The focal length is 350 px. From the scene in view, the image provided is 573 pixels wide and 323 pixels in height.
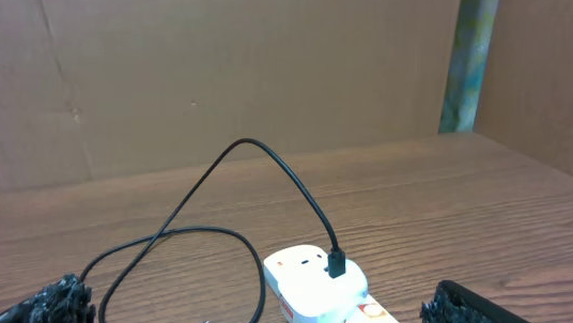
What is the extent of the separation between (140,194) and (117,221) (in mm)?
79

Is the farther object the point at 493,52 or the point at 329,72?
the point at 493,52

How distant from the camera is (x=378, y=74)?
65.4cm

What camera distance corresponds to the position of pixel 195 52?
0.560 m

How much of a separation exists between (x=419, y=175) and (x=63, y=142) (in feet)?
1.933

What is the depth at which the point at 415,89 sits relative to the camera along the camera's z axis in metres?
0.684

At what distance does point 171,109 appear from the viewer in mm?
584

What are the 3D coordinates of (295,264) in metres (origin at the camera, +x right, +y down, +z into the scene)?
(0.008, 0.101, 0.338)

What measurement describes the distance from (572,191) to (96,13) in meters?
0.735

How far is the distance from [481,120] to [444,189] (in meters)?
0.284

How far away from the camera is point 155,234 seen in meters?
0.425

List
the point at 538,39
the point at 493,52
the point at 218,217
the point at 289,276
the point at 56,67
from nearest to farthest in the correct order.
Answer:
the point at 289,276 < the point at 218,217 < the point at 56,67 < the point at 538,39 < the point at 493,52

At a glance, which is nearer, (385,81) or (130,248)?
(130,248)

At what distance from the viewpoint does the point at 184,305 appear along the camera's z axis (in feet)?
1.076

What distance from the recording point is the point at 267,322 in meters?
0.308

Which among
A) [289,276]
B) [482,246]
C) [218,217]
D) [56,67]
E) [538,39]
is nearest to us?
[289,276]

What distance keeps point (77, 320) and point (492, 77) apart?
0.775 metres

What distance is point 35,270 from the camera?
379mm

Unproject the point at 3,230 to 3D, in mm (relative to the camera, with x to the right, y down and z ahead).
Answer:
(-394, 96, 453)

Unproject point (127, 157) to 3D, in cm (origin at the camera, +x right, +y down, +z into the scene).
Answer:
(-28.1, -0.7, 59.5)

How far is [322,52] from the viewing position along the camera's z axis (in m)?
0.613

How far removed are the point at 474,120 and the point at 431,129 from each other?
9.5 cm

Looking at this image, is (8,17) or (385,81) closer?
(8,17)
